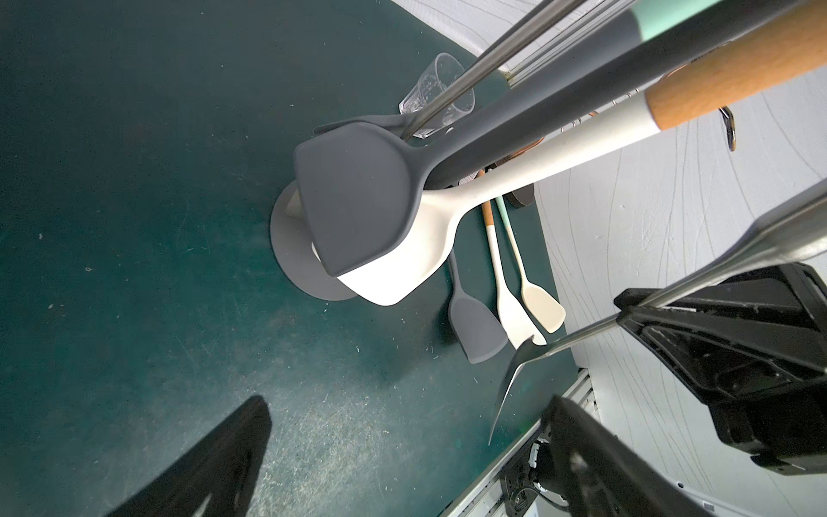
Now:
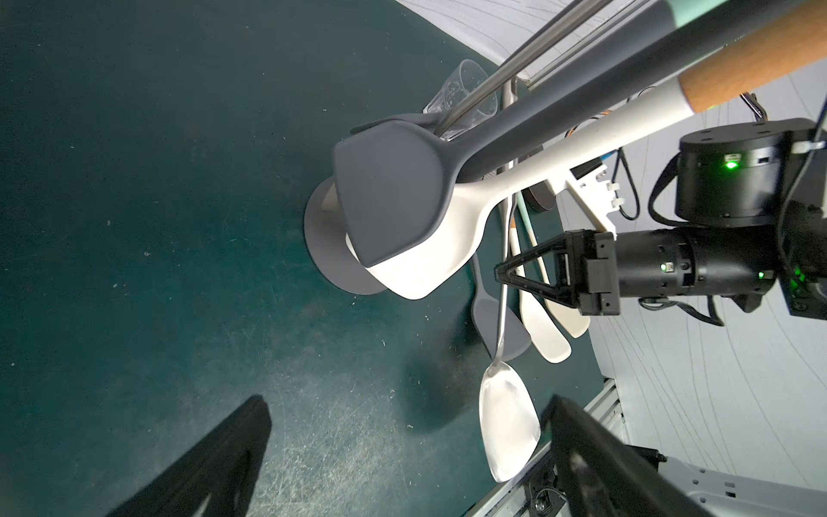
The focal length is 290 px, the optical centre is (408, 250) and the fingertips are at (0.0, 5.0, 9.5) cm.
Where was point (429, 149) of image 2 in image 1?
[395, 154]
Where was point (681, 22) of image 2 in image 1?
[647, 36]
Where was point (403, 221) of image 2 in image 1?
[370, 229]
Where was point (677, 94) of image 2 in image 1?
[643, 110]
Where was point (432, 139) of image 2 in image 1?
[398, 144]
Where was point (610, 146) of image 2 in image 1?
[575, 160]
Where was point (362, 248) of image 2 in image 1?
[328, 258]
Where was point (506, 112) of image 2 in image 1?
[477, 117]
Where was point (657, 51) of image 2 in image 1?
[623, 65]
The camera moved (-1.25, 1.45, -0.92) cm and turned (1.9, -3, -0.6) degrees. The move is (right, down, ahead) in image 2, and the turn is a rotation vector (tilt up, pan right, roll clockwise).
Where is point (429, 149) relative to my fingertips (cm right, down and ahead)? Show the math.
In image 1: (395, 154)
Lens distortion: small
Without the rotation = (395, 154) rotated by (-1.9, 3, 0.6) degrees = (411, 165)
Parallax in x = 411 − 429 = -18 px
Pixels from centre = 411 − 408 = 3 px
Depth = (focal length × move right − pixels from centre × move ahead) ÷ parallax = (290 × (-1.25) − 3 × (-0.92)) ÷ (-18) = (-362.5 − (-2.76)) ÷ (-18) = -359.74 ÷ (-18) = 20.0 cm
Right of the camera ≈ 1.4 cm
Down from the camera ≈ -6.4 cm
Offset = (right, down, depth) − fingertips = (1.4, -6.4, 20.0) − (0.0, 5.0, 9.5) = (1.4, -11.4, 10.5) cm
Between the fingers? no
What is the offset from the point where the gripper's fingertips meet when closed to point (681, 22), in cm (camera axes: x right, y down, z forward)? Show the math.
In image 1: (647, 36)
Lens distortion: small
Without the rotation = (647, 36) rotated by (-1.9, 3, 0.6) degrees = (670, 44)
Parallax in y = 44 − 22 = 22 px
Pixels from centre = 44 − 250 = -206 px
Depth = (focal length × move down − pixels from centre × move ahead) ÷ parallax = (290 × 1.45 − (-206) × (-0.92)) ÷ 22 = (420.5 − 189.52) ÷ 22 = 230.98 ÷ 22 = 10.5 cm
Right of the camera ≈ 9.9 cm
Down from the camera ≈ -7.7 cm
Offset = (right, down, depth) − fingertips = (9.9, -7.7, 10.5) − (0.0, 5.0, 9.5) = (9.9, -12.7, 1.0) cm
Between the fingers? no
